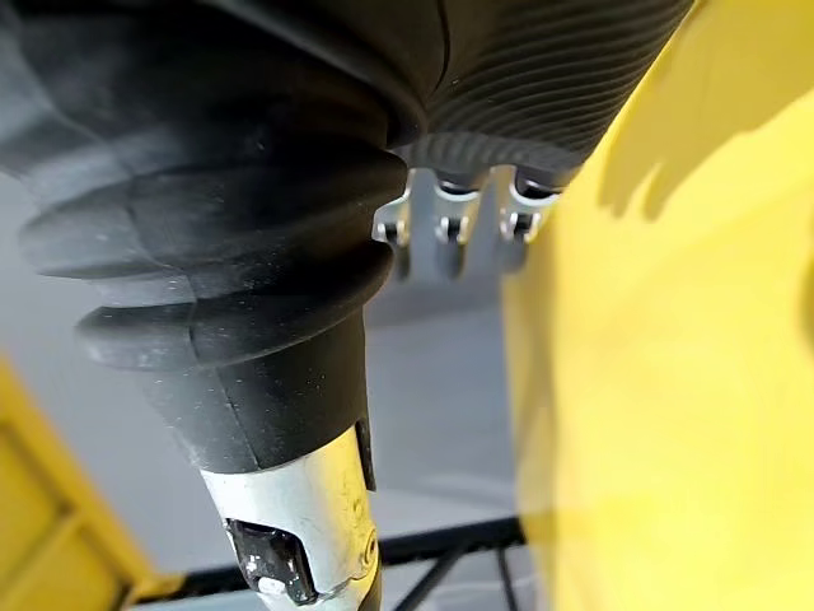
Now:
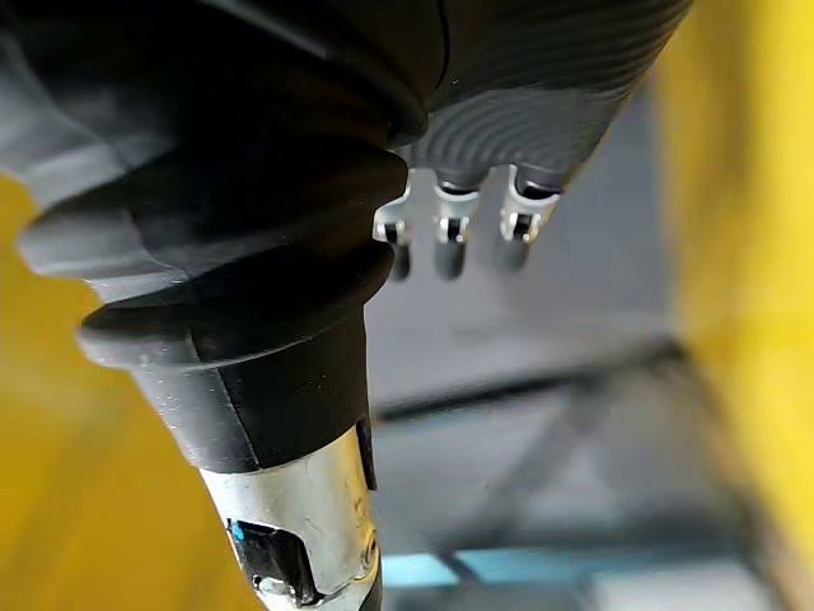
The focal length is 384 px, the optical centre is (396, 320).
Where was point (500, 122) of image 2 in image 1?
on the gripper
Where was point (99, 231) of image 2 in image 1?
on the gripper
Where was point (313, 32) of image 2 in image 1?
on the gripper
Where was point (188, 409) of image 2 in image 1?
on the gripper
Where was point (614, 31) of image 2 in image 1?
on the gripper
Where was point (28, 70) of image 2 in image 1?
on the gripper
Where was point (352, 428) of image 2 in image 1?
on the gripper
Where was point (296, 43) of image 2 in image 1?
on the gripper
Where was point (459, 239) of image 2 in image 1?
on the gripper
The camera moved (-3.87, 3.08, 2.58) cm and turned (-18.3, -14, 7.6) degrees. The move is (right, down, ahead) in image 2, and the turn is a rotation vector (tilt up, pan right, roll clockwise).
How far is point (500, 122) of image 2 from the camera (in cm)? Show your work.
In image 1: it moves with the camera, so can't triangulate
Estimated depth ≈ 8.1 cm
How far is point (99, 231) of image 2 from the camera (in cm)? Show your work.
In image 1: it moves with the camera, so can't triangulate
Estimated depth ≈ 5.2 cm
